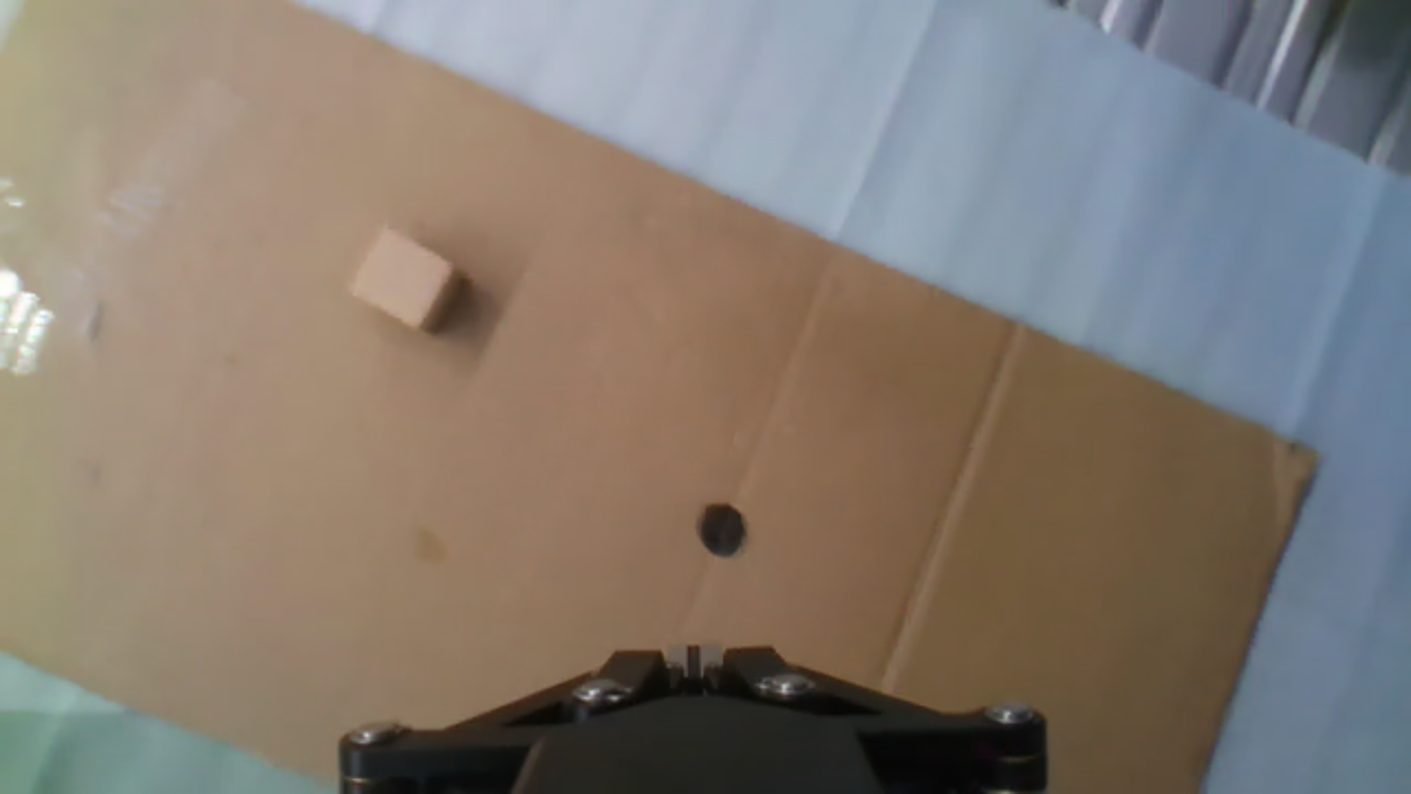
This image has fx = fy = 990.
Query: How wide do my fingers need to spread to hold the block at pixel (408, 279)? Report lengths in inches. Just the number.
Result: 1.4
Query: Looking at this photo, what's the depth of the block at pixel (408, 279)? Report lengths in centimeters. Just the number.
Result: 38.4
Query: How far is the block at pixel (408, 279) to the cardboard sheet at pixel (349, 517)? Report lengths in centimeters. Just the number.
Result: 10.3
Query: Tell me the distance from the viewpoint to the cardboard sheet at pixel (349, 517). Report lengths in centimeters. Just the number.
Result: 40.9
